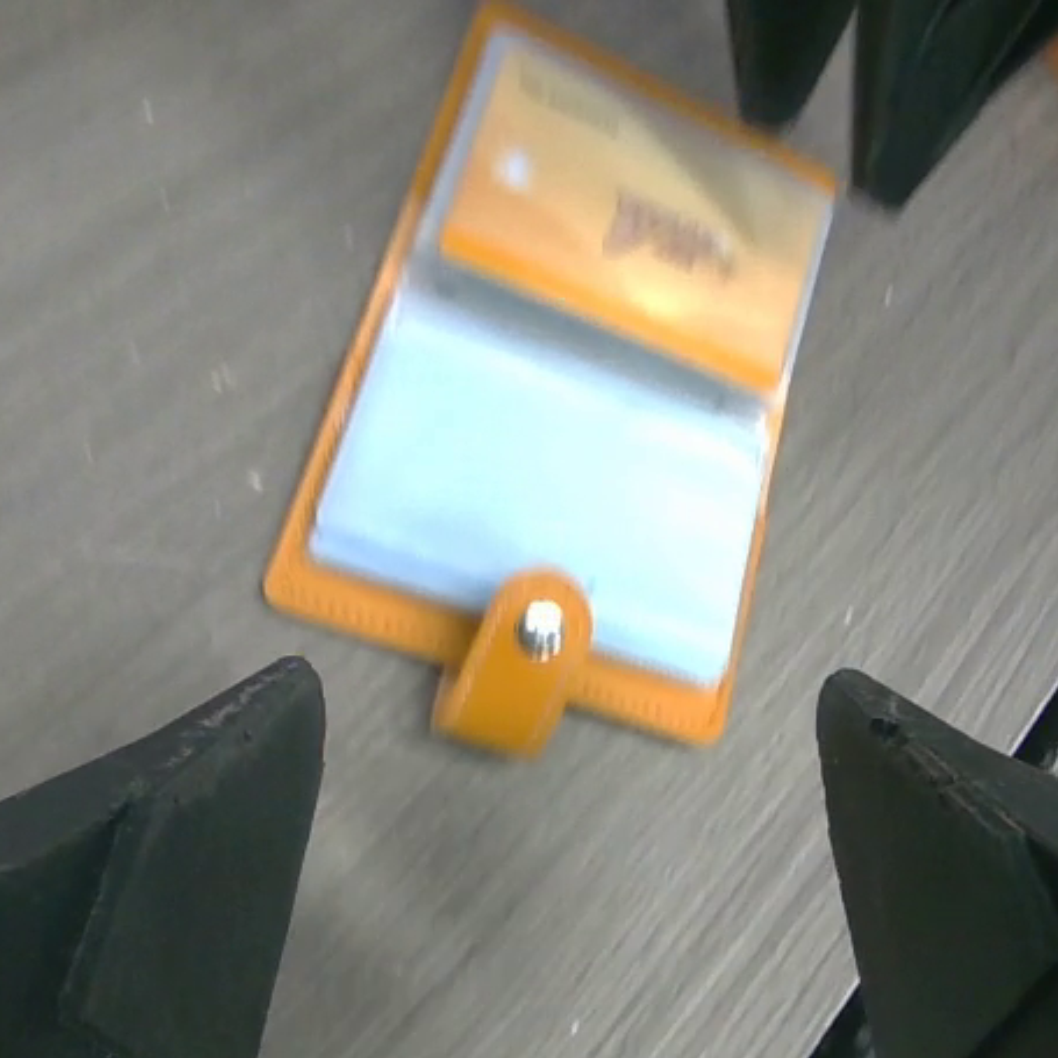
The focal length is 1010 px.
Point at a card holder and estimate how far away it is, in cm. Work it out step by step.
Pixel: (552, 424)
Opposite edges: (361, 326), (767, 480)
Apparent size = sqrt((767 - 361)^2 + (480 - 326)^2) = 434 px
Real size: about 10.1 cm
Depth = focal length * real size / apparent size = 1010 * 10.1 / 434 = 23.5 cm
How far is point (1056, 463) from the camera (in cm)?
28.5
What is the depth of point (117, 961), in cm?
8.3
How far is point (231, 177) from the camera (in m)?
0.218
